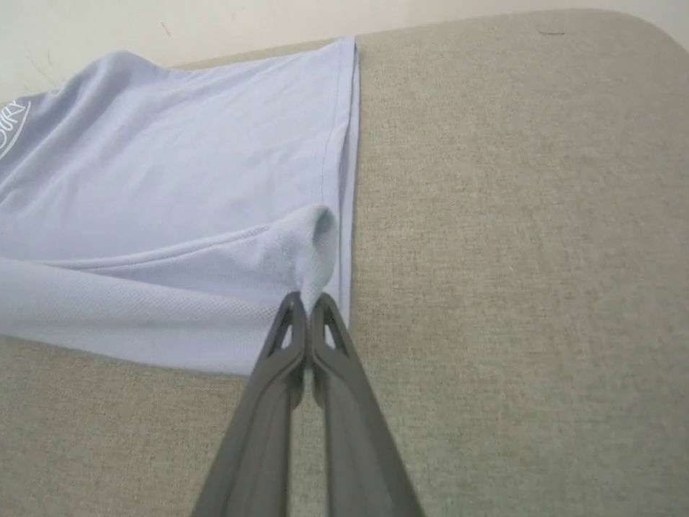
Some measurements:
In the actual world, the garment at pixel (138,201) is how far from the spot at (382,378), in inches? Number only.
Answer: 7.6
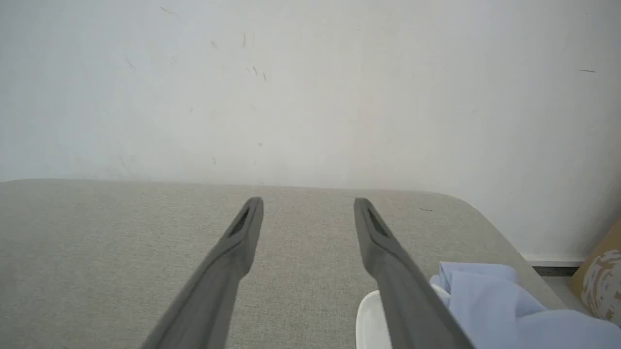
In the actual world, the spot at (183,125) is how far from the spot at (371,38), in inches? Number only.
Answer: 18.9
